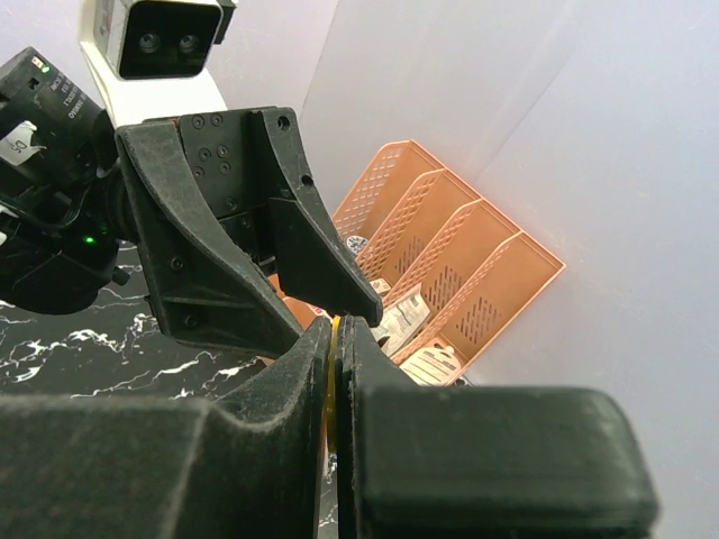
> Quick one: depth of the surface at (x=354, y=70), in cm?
83 centimetres.
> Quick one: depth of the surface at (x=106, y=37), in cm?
18 centimetres.
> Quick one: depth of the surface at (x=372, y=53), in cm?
80 centimetres.
